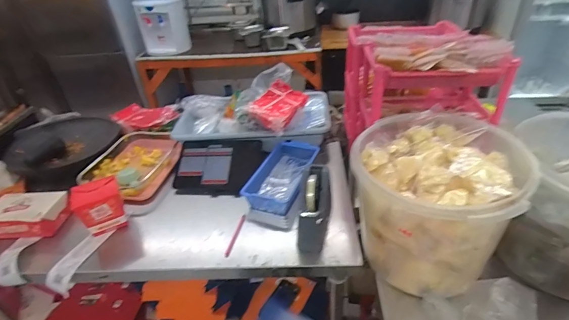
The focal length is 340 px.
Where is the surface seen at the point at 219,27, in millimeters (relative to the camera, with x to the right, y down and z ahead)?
(-454, -924, 2346)

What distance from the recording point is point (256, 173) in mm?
911

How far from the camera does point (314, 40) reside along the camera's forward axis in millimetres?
2002

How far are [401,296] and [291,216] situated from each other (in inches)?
12.25

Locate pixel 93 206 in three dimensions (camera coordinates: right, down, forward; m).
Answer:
(-0.439, 0.106, 0.776)

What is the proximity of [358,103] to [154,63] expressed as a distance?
143.9 centimetres

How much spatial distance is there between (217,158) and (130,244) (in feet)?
1.045

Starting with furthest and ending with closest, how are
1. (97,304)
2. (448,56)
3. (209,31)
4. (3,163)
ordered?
(209,31) → (97,304) → (3,163) → (448,56)

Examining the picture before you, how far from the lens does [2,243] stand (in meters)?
0.842

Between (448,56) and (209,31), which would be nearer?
(448,56)

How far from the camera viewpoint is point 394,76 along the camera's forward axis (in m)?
0.708

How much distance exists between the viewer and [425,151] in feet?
2.082

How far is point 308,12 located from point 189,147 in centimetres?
147.9

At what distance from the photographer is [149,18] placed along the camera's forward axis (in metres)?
1.825

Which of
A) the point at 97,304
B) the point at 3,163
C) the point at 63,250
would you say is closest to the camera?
the point at 63,250

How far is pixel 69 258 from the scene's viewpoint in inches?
30.03

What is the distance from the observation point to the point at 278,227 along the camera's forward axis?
2.768 feet

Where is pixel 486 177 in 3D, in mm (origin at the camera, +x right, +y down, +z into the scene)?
(316, 28, 528)

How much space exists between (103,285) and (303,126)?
867 millimetres

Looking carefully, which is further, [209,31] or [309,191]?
[209,31]

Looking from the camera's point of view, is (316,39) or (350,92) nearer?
(350,92)

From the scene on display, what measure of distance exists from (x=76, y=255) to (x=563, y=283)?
3.245 feet

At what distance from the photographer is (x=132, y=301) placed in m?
1.112
